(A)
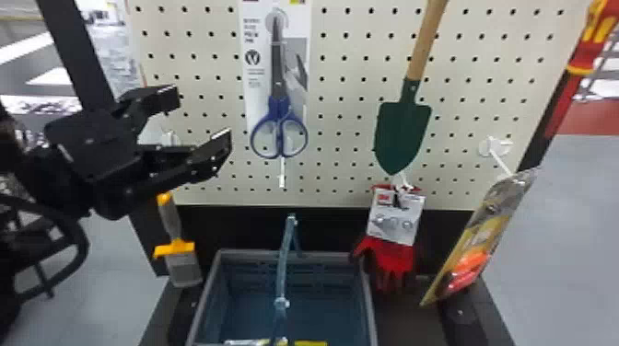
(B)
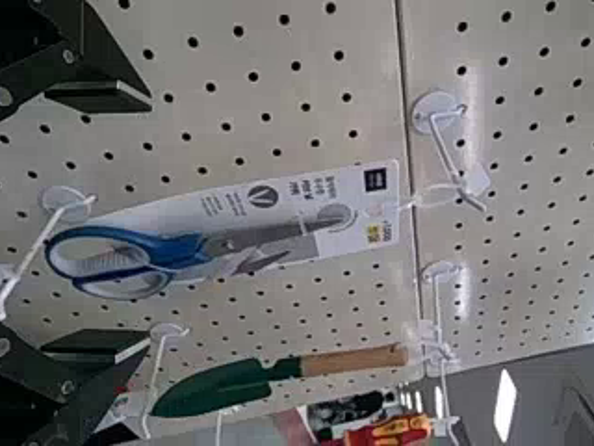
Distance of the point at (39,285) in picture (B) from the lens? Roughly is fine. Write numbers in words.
Thirty-seven centimetres
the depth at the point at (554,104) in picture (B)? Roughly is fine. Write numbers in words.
Twenty-nine centimetres
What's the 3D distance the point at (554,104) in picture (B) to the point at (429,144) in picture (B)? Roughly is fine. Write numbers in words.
Ten centimetres
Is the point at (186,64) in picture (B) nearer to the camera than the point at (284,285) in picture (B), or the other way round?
The point at (186,64) in picture (B)
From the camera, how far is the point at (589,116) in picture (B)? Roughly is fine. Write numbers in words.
Thirty centimetres
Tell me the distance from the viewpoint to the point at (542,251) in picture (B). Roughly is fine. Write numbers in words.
Thirty-nine centimetres
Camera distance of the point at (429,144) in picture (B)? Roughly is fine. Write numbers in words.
Thirty-one centimetres
